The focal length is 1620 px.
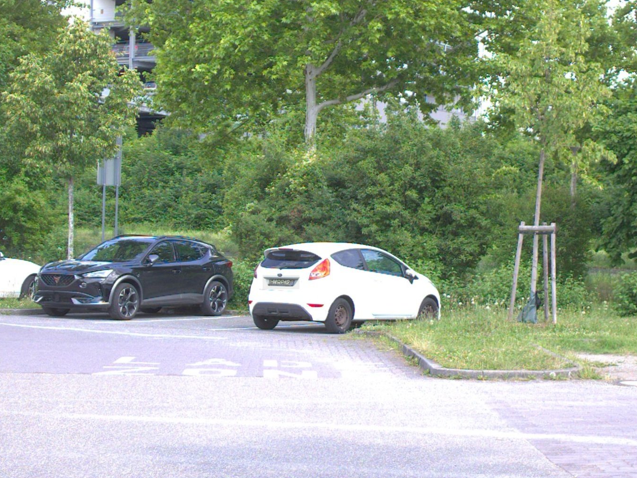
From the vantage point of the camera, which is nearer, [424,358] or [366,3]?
[424,358]

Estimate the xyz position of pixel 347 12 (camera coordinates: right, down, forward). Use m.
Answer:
(0.76, -5.82, 41.99)

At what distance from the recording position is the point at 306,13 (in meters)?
44.0

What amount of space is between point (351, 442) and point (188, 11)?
36.4 m

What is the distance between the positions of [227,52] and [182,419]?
32448 millimetres

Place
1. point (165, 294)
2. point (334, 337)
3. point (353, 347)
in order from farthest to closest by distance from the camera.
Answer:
point (165, 294) → point (334, 337) → point (353, 347)

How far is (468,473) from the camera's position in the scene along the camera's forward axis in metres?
9.88

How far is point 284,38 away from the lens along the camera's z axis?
44599 millimetres

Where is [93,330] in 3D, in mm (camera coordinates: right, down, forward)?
(-3489, 1409, 24977)

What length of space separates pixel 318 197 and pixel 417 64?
420 inches

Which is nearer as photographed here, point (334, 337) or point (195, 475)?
point (195, 475)

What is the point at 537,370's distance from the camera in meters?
16.9

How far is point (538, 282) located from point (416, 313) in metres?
2.56

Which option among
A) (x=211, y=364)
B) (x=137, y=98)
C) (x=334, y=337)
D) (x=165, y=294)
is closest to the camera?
(x=211, y=364)

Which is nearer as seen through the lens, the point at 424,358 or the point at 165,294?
the point at 424,358

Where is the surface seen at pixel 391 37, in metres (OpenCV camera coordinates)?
(1.91, -5.25, 42.53)

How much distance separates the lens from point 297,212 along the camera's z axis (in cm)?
3694

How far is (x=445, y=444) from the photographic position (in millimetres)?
11158

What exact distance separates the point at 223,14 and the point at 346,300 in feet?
81.5

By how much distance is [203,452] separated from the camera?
10662mm

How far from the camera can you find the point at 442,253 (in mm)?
34958

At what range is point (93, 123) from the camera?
104 feet

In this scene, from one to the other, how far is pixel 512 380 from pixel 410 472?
6561 mm
